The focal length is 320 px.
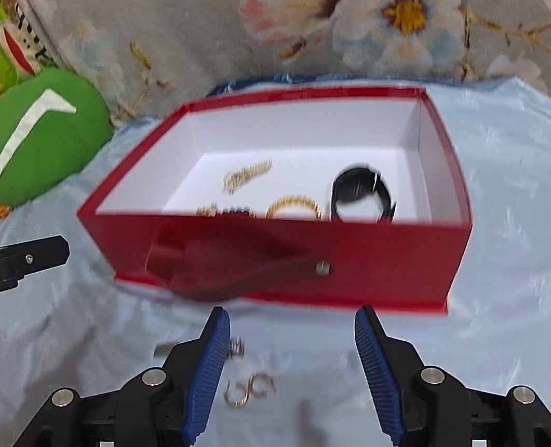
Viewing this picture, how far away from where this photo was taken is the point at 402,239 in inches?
7.33

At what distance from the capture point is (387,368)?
7.9 centimetres

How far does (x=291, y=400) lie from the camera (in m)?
0.196

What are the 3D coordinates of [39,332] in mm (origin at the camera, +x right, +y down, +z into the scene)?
(-269, 118, 276)

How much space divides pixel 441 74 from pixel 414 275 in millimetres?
431

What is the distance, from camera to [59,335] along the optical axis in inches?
10.57

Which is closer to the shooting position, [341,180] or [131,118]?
[341,180]

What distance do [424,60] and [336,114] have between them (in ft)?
0.722

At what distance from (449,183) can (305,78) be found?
1.181ft

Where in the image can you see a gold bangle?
[293, 206]

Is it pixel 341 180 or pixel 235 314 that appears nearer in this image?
pixel 235 314

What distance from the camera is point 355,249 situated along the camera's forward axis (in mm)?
202

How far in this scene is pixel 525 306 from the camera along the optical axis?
20.3cm

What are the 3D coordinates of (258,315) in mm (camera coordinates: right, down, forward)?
(-14, 75, 257)

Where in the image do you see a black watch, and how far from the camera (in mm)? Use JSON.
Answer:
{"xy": [361, 191], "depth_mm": 327}

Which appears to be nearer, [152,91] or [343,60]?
[343,60]

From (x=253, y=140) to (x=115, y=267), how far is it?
0.255 m

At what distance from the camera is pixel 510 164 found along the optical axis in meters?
0.337

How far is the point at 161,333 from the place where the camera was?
0.256 m
